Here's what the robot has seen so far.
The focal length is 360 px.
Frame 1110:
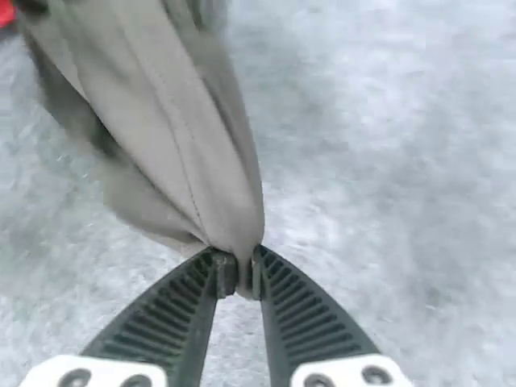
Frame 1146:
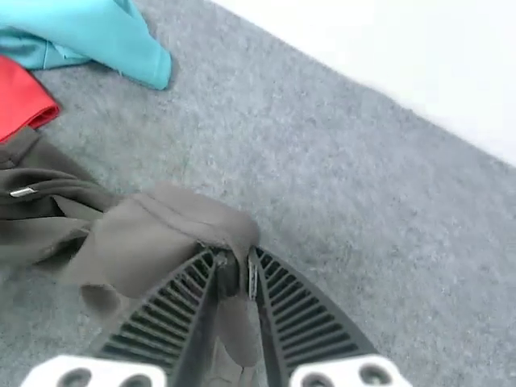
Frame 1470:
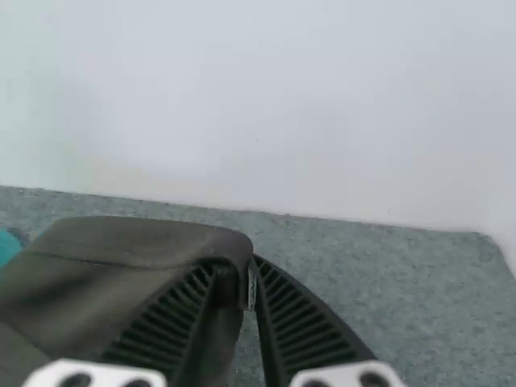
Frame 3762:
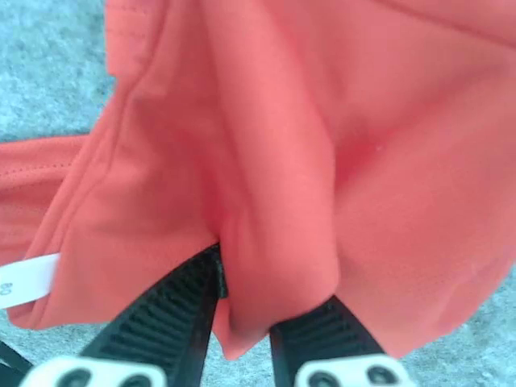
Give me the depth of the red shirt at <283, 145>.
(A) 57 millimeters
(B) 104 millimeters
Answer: (B) 104 millimeters
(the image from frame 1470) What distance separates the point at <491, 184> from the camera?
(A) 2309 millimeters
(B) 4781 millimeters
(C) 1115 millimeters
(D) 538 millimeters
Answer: (D) 538 millimeters
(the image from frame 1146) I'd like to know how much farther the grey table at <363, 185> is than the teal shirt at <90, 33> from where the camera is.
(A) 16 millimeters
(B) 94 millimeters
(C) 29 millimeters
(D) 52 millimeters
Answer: (B) 94 millimeters
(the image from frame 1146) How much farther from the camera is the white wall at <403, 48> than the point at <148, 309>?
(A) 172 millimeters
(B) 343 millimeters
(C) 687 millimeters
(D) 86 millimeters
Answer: (B) 343 millimeters
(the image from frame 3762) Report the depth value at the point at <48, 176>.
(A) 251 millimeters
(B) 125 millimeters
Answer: (B) 125 millimeters
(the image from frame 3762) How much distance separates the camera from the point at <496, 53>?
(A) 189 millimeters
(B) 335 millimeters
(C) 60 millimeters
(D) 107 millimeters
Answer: (D) 107 millimeters
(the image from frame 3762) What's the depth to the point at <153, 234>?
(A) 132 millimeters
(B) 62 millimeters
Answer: (A) 132 millimeters
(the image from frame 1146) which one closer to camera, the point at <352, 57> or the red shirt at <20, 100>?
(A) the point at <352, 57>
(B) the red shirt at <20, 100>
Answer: (B) the red shirt at <20, 100>
